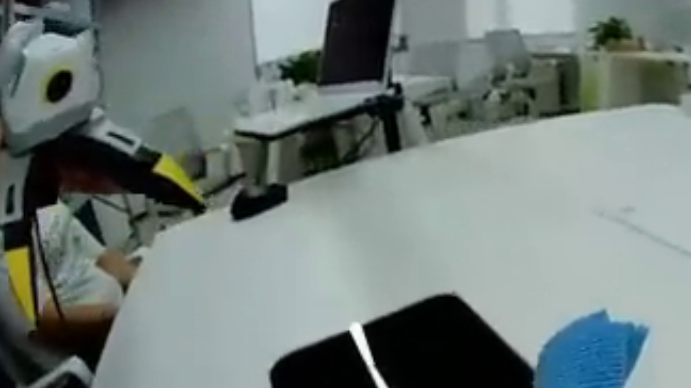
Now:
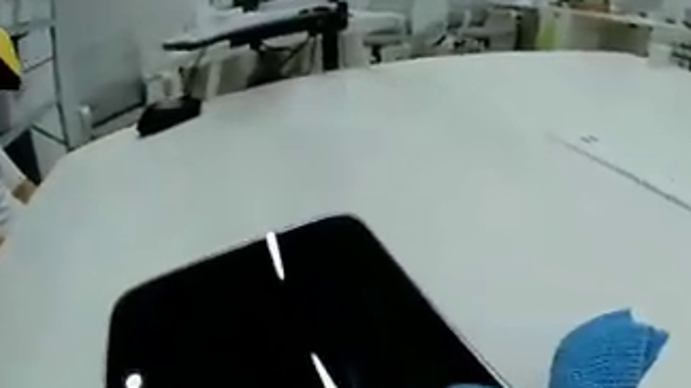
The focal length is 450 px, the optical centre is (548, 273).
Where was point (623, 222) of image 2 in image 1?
[651, 281]
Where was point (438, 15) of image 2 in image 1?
[481, 70]
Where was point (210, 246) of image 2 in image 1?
[332, 319]
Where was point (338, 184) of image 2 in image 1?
[427, 265]
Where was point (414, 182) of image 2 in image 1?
[488, 260]
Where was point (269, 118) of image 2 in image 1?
[352, 203]
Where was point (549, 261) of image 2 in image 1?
hidden
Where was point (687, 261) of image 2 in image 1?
out of view
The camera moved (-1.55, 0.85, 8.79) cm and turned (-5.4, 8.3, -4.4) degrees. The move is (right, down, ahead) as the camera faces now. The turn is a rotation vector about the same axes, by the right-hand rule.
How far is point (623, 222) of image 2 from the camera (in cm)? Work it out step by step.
Same point in image 1: (651, 281)
Lens distortion: small
Corrected for the turn = (651, 281) rotated by (5.4, -8.3, 4.4) degrees = (585, 244)
Shift in x = 585 - 623 = -38 px
Pixels from centre = 585 - 548 = 37 px
Depth = (focal length · move right - pixels from centre · move ahead) / shift = (450 · (-1.55) - 37 · 8.79) / (-38) = (-697.5 - 325.23) / (-38) = -1022.73 / (-38) = 26.9 cm
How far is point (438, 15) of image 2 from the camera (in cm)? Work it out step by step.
Same point in image 1: (481, 70)
Lens distortion: too large to triangulate
Estimated depth ≈ 399.4 cm
